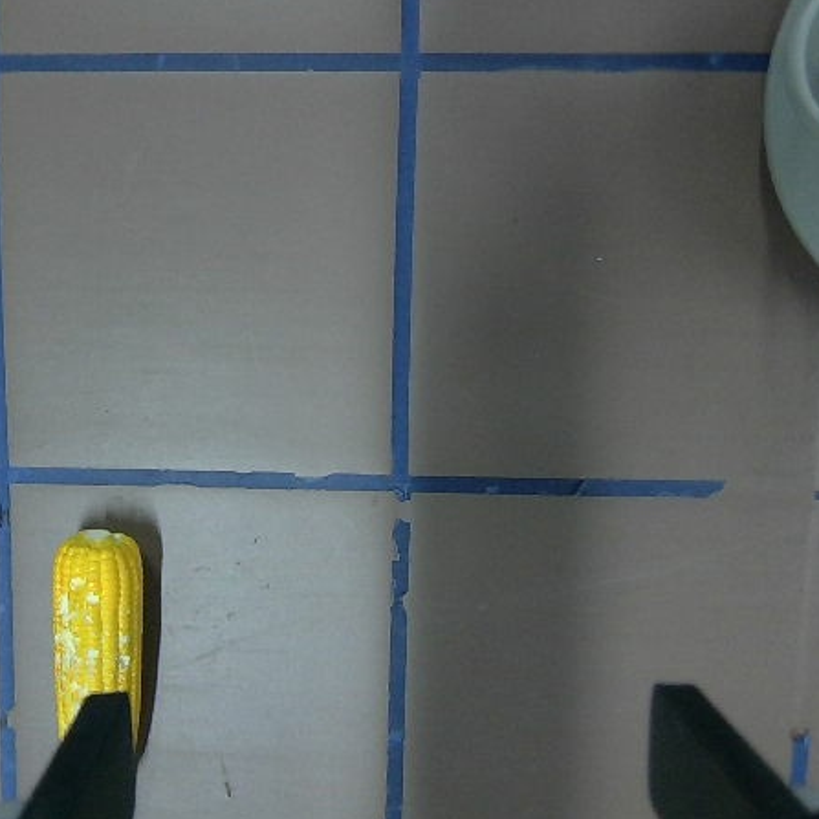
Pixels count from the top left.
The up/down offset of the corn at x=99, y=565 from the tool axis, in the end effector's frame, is 6.5 cm down.
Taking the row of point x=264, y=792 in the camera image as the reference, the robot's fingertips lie above it.
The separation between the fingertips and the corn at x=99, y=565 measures 33.5 cm.
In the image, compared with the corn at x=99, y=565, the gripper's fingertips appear lower.
